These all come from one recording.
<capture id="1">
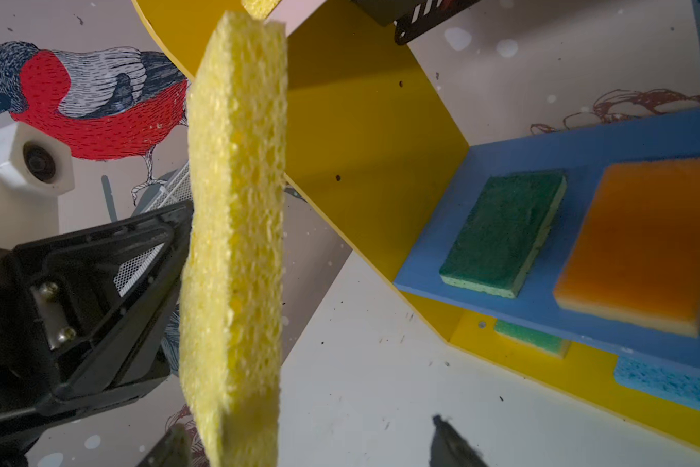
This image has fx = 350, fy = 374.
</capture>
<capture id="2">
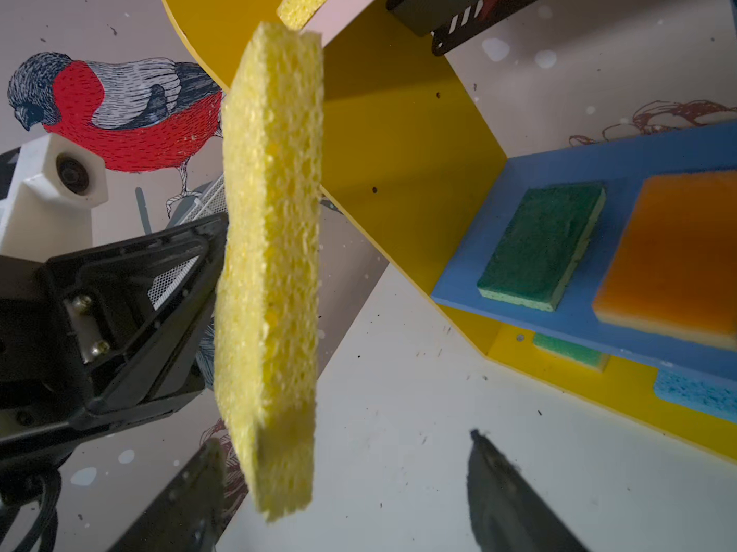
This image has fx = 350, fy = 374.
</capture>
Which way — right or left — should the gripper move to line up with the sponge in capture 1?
right
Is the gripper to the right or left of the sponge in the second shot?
left
